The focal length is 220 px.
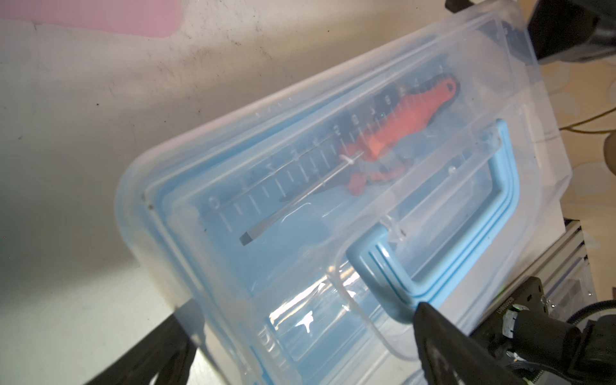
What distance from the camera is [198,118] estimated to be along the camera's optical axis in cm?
17.7

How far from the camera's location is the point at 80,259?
146 mm

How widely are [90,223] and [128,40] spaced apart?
12.9 cm

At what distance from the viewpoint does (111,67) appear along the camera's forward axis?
6.18 inches

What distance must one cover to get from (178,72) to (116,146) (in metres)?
0.071

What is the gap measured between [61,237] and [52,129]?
6.8 centimetres

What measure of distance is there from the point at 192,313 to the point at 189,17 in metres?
0.209

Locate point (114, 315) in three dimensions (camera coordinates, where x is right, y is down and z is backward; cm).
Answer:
(-13.6, 8.2, -15.1)

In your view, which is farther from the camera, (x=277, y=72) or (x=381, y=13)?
(x=381, y=13)

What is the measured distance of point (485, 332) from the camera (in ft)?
0.977

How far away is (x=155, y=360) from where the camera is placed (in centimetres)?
6.9

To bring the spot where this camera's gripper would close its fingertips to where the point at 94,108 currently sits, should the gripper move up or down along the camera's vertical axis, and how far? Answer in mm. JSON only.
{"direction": "up", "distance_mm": 105}

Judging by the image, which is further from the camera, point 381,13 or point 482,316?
point 482,316

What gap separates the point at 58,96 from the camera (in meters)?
0.145

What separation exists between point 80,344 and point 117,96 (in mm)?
162

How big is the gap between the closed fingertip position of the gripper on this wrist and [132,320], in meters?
0.144

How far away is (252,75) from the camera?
19.6 centimetres

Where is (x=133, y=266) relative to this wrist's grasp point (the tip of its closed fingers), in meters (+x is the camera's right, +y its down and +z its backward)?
(-0.126, 0.001, -0.061)

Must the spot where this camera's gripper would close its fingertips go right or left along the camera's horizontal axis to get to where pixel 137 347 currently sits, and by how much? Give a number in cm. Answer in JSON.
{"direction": "left", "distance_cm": 5.4}

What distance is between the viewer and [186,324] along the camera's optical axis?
0.085 metres

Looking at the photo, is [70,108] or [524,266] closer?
[70,108]

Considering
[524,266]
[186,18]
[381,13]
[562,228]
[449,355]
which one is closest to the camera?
[449,355]

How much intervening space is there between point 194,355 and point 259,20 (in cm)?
24.2

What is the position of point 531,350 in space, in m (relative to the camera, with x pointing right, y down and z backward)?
(0.297, 0.198, -0.284)

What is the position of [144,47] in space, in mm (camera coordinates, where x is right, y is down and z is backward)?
(-125, -103, -166)

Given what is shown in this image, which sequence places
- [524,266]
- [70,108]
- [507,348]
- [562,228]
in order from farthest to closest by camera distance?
[562,228], [524,266], [507,348], [70,108]

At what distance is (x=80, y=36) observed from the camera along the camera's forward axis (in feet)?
0.496
